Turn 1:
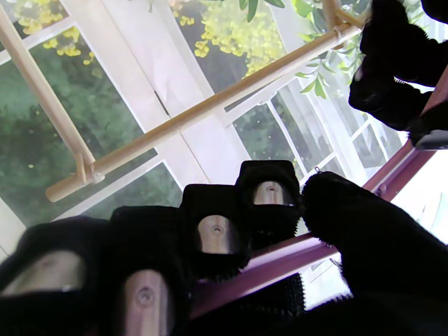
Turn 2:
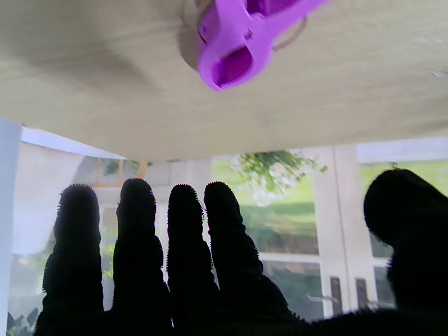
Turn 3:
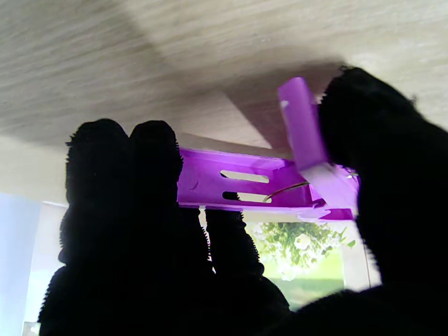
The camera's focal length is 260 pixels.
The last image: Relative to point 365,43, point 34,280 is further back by 42.3 cm.
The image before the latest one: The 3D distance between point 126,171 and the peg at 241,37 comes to 56.5 cm.
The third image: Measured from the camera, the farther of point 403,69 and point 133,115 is point 133,115.
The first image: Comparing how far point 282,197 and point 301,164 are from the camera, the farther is point 301,164.
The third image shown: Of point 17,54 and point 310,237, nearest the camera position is point 17,54.
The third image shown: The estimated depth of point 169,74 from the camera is 8.6 cm.
